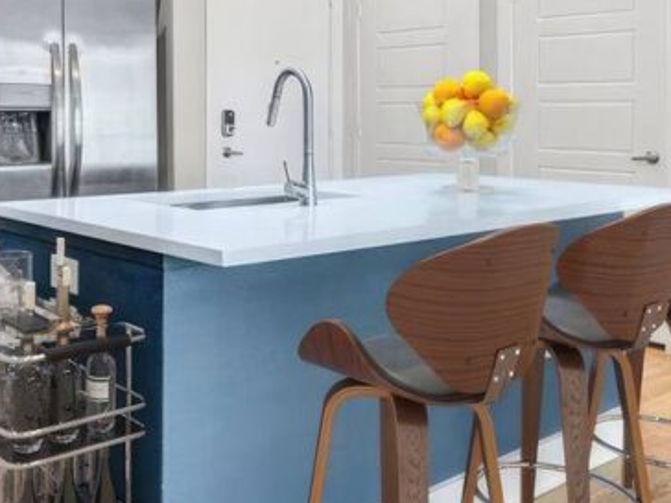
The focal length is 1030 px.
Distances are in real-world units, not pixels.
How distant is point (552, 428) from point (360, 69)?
320 cm

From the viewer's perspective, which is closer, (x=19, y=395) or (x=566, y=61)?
(x=19, y=395)

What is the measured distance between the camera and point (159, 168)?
4.97 m

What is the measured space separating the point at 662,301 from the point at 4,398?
138cm

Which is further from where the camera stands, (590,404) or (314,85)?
(314,85)

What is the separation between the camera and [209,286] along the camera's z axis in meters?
2.14

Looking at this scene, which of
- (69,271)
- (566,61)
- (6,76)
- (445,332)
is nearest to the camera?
(445,332)

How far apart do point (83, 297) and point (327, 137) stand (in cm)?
374

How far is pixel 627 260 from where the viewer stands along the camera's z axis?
6.98 feet

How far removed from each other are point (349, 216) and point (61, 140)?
6.73ft

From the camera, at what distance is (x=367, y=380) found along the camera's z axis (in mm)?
1870

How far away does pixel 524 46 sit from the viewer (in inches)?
202

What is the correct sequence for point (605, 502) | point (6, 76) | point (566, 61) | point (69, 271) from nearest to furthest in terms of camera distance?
point (69, 271), point (605, 502), point (6, 76), point (566, 61)

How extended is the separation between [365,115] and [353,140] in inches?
7.0

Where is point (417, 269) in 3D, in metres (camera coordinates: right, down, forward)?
(0.14, 0.03, 1.74)

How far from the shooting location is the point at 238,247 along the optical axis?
1857mm

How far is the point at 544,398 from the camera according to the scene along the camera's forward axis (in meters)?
3.13

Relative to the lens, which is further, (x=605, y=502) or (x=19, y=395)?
(x=605, y=502)

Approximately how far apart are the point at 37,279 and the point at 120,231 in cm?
51

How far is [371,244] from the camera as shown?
214 cm

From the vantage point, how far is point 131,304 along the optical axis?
214 centimetres

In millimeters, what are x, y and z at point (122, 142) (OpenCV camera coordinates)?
(-901, -459, 4300)

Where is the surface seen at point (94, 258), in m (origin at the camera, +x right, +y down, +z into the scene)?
(-0.53, 0.02, 2.25)
